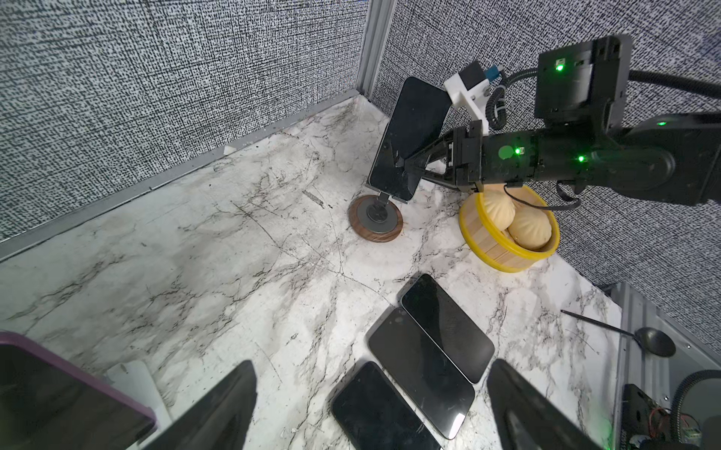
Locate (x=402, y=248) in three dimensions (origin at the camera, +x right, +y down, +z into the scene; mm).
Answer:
(52, 27, 423)

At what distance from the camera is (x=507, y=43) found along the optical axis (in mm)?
448

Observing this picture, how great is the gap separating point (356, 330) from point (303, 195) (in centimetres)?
21.8

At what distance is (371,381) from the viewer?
1.007 feet

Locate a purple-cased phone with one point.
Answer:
(58, 398)

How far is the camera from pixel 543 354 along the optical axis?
397 millimetres

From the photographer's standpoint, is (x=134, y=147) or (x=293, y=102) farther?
(x=293, y=102)

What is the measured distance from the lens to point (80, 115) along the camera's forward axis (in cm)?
29.3

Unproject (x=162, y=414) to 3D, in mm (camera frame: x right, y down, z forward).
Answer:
(-204, 167, 244)

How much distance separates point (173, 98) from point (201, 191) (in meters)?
0.12

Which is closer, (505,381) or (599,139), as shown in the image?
(505,381)

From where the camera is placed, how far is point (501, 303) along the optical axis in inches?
16.62

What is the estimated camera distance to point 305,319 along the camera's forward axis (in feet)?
1.08

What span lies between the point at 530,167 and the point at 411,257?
0.21 meters

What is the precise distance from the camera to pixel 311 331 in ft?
1.06

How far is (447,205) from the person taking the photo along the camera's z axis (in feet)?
1.65

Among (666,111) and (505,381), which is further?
(666,111)

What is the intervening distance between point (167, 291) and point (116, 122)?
0.700 feet
